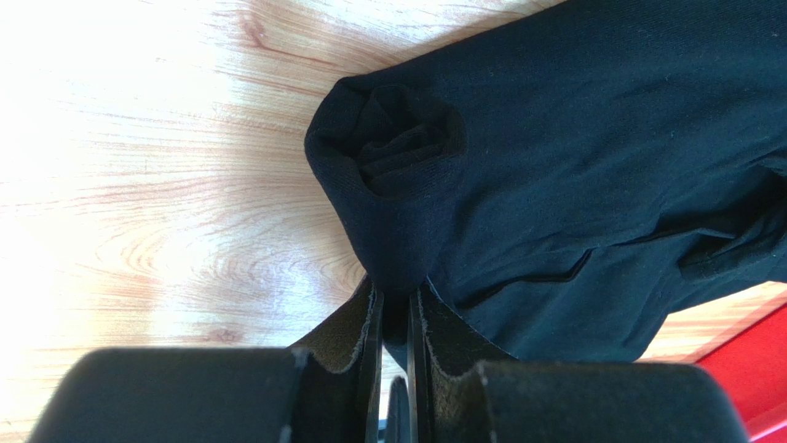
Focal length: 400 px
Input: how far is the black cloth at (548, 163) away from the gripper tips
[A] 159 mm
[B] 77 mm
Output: B
